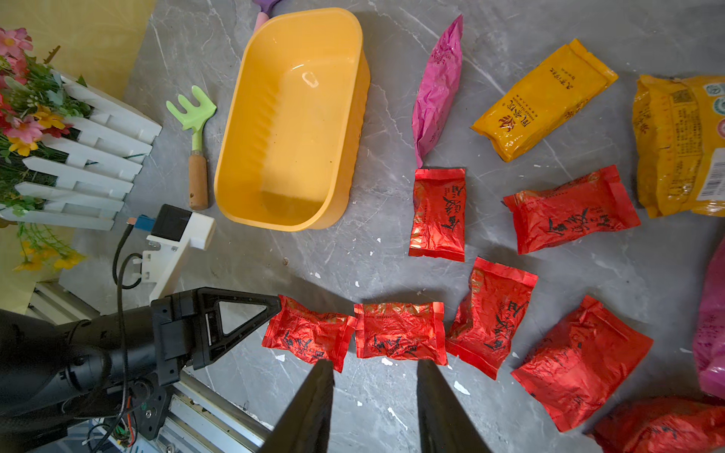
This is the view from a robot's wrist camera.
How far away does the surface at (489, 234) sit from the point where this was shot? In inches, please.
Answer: 10.6
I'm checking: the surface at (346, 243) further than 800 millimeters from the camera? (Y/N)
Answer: N.
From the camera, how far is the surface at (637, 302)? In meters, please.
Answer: 0.225
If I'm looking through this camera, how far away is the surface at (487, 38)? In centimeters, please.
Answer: 30.2
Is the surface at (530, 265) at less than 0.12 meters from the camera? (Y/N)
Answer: N.
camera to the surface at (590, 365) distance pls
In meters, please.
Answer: 0.205
